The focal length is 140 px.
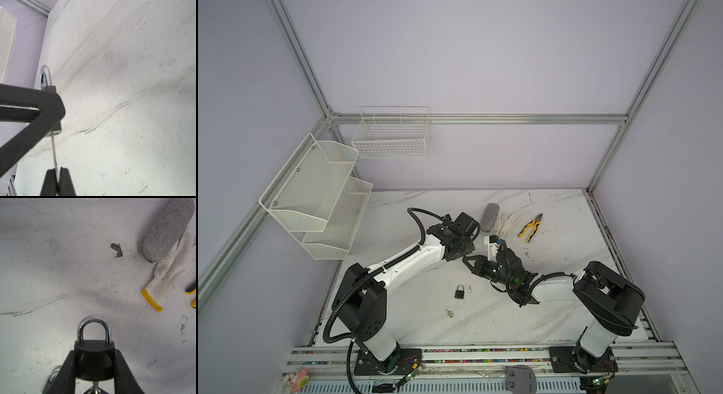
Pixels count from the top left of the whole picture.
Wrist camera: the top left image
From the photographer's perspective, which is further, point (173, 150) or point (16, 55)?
point (16, 55)

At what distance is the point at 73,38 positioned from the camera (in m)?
0.361

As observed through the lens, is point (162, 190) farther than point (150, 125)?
No

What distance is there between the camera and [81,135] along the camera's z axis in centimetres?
25.7

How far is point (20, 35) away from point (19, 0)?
5.57 inches

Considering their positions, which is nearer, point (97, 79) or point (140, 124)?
point (140, 124)

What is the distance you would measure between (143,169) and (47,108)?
0.141m

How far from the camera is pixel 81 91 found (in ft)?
0.937

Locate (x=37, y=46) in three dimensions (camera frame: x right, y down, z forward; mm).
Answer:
(-280, -227, 592)

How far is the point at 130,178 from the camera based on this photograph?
0.181 meters

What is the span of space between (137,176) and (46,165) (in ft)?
0.770

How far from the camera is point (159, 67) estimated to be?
0.189 metres

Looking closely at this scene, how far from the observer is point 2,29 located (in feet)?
1.209

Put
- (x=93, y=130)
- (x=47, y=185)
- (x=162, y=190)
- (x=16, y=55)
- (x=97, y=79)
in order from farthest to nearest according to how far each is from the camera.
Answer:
1. (x=16, y=55)
2. (x=97, y=79)
3. (x=93, y=130)
4. (x=162, y=190)
5. (x=47, y=185)

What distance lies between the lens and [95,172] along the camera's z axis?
0.217m

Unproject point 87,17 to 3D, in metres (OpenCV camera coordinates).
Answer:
(-0.026, -0.176, 0.331)

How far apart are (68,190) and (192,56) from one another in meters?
0.165

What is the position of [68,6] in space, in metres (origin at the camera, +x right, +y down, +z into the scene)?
(-0.095, -0.276, 0.435)

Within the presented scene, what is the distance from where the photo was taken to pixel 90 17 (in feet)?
1.059

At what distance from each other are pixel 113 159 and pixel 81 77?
16.2cm

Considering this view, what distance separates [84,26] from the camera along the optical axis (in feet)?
1.092

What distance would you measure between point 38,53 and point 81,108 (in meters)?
0.457

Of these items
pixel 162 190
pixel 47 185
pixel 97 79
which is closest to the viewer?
pixel 47 185
